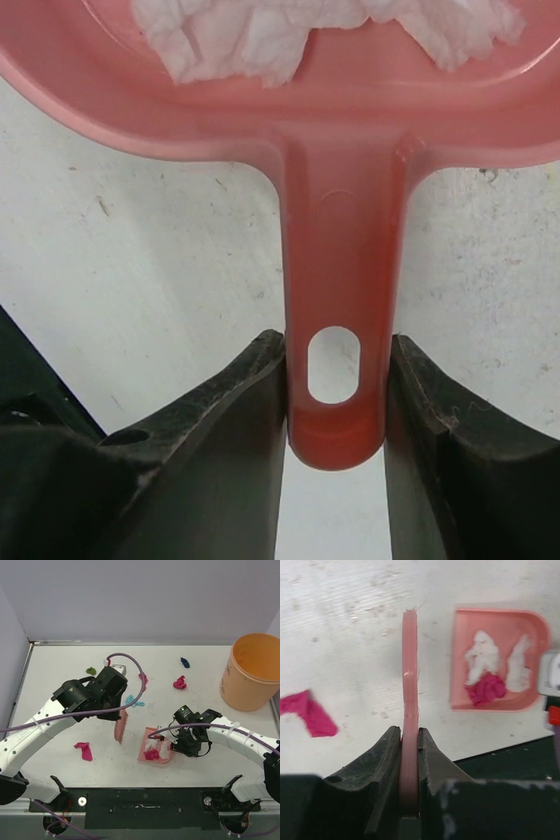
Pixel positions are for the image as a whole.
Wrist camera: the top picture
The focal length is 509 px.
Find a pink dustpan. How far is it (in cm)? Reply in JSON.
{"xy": [342, 134], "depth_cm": 10.0}
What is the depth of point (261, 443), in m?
0.11
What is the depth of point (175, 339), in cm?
19.4
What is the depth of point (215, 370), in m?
0.20
